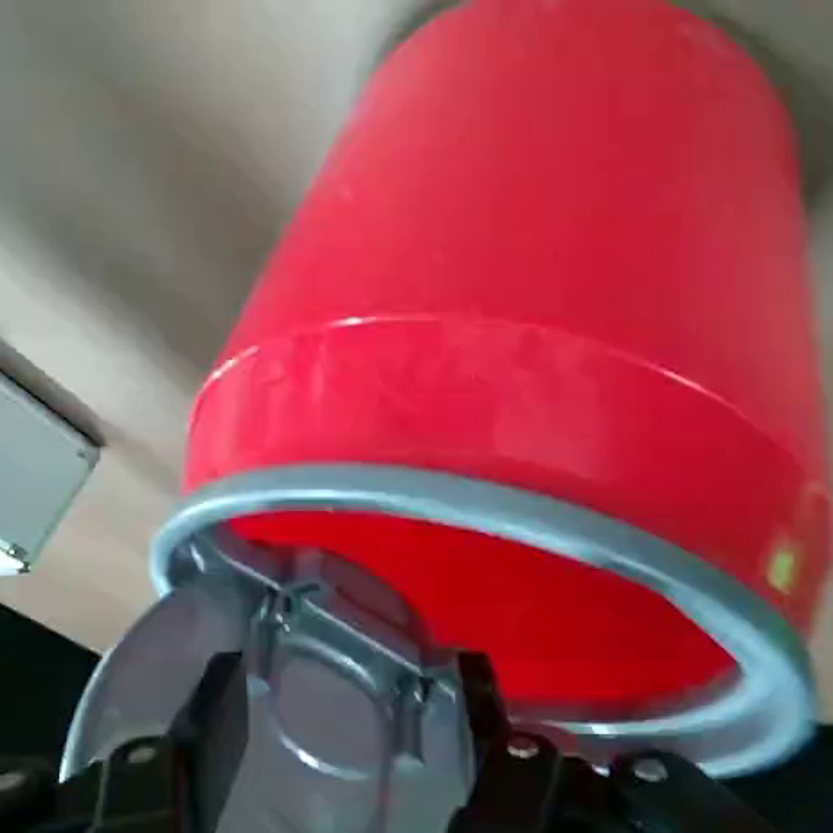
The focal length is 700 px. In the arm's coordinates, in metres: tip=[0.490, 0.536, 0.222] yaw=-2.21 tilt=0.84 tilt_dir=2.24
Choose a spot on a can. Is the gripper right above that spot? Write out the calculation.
Can: at (535, 358)
Spot straight below the gripper: (518, 152)
Offset right in the image ≈ 0.024 m
Offset up in the image ≈ 0.064 m (measured in the arm's xy plane; from this camera angle, the point appears below the landing spot)
Image right, in the arm's axes = (cos(yaw), sin(yaw)) = (cos(-2.21), sin(-2.21)) = (-0.597, -0.803)
Image up, in the arm's axes = (-sin(yaw), cos(yaw)) = (0.803, -0.597)
Move = offset right × image right + offset up × image up = 0.024 × (-0.597, -0.803) + 0.064 × (0.803, -0.597) = (0.037, -0.057) m
New position = tip + move = (0.490, 0.536) + (0.037, -0.057) = (0.527, 0.479) m
Distance to move = √(0.037² + (-0.057)²) = 0.068 m
Lined up (within 0.02 m)? 0.068 ≥ 0.02, so no
